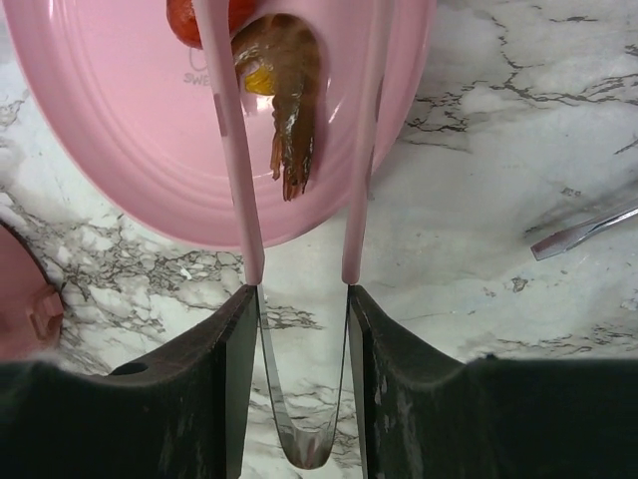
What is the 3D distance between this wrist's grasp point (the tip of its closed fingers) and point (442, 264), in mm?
68

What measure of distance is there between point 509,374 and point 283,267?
0.603 ft

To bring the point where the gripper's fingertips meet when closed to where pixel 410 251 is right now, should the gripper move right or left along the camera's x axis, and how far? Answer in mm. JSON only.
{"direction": "right", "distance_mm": 47}

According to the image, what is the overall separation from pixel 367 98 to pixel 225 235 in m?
0.10

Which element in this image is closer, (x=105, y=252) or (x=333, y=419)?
(x=333, y=419)

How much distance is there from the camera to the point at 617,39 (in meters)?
0.13

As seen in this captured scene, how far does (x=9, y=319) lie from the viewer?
0.890 ft

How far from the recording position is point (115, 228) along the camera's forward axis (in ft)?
0.83

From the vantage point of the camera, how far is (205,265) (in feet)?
0.77

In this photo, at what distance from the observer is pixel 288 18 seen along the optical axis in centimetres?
15.3

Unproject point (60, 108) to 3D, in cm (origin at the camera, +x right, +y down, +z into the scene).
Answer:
(-13.7, -7.0, 20.3)

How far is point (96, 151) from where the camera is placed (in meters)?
0.21

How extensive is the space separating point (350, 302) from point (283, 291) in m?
0.10

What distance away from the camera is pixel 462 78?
147mm

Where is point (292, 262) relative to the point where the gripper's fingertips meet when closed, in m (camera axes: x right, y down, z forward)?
(-0.010, -0.008, 0.060)

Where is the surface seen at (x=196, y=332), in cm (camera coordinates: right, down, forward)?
(-3.1, 2.2, 9.6)

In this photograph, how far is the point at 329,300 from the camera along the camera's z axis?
0.688 ft

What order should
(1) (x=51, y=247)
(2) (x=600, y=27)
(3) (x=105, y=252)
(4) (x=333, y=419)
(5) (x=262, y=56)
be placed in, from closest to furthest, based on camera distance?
1. (2) (x=600, y=27)
2. (5) (x=262, y=56)
3. (4) (x=333, y=419)
4. (3) (x=105, y=252)
5. (1) (x=51, y=247)

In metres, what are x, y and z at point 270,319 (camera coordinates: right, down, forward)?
(-0.030, 0.046, 0.231)

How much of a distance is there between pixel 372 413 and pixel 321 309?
14.1cm

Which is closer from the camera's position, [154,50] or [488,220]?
[488,220]

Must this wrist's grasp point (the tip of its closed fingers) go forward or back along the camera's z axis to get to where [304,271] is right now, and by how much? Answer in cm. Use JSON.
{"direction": "forward", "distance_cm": 5.9}

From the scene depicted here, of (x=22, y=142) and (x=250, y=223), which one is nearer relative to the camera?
(x=250, y=223)

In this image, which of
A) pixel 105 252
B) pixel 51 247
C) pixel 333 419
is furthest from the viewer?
pixel 51 247

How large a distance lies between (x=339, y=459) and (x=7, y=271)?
268 millimetres

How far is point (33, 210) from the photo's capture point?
27.7 centimetres

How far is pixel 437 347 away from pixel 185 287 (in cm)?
15.6
